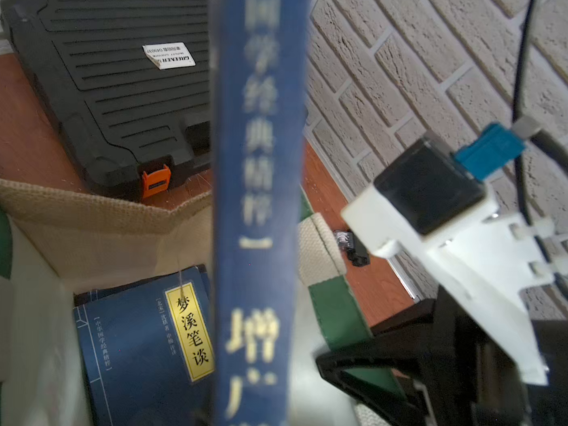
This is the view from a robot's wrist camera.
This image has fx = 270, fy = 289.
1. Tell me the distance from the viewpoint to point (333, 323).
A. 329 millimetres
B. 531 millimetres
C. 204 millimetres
C
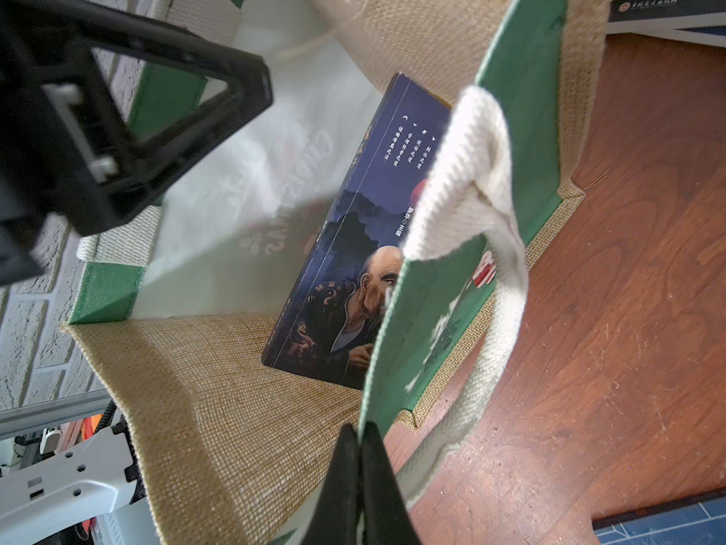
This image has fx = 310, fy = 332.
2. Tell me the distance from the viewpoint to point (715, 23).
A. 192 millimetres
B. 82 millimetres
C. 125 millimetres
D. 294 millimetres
A
